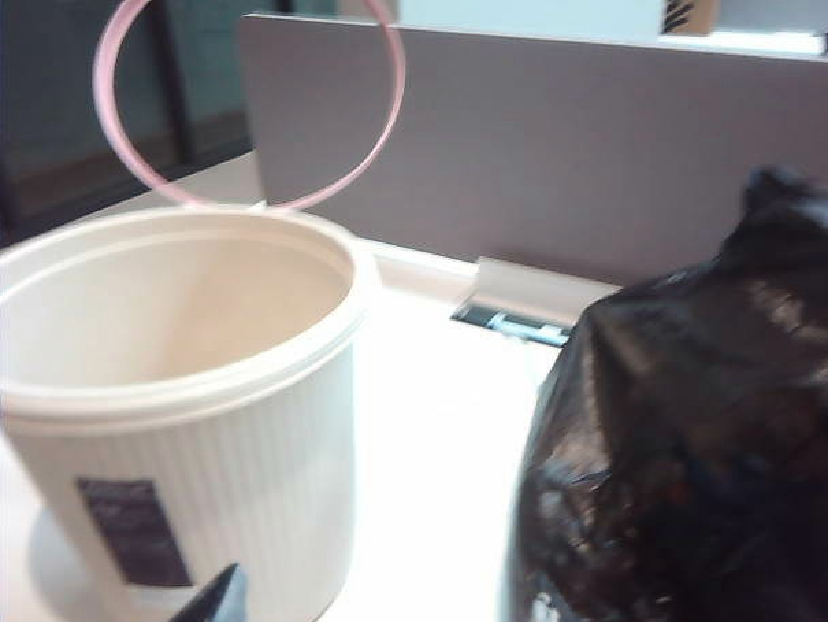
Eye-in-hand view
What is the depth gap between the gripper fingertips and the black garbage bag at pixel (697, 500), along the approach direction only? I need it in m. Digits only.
0.209
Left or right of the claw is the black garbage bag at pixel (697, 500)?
right
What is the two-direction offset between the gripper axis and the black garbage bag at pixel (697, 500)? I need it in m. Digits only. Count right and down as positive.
0.158, 0.206
